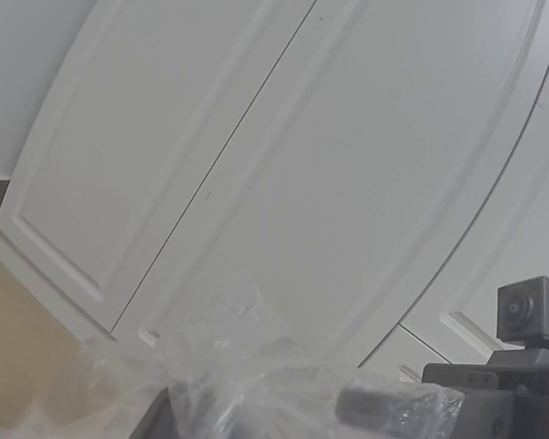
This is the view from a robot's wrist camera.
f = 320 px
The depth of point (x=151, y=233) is 53.3 centimetres.
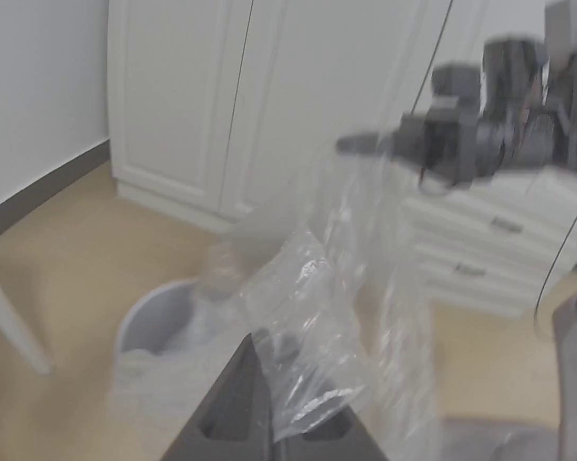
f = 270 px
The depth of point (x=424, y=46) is 45.1 centimetres.
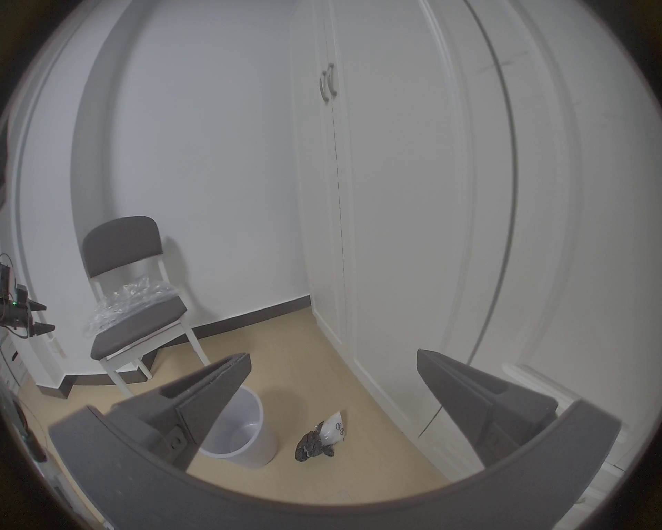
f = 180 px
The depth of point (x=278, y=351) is 86.4 centimetres.
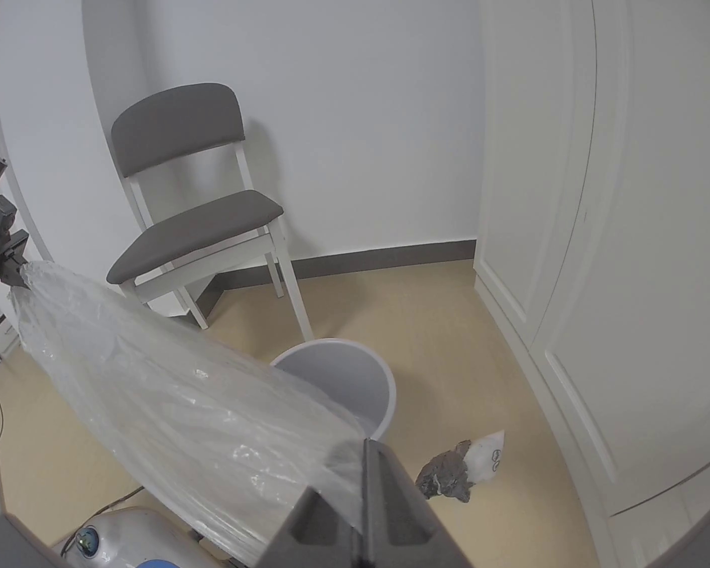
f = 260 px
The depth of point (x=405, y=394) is 59.7 centimetres.
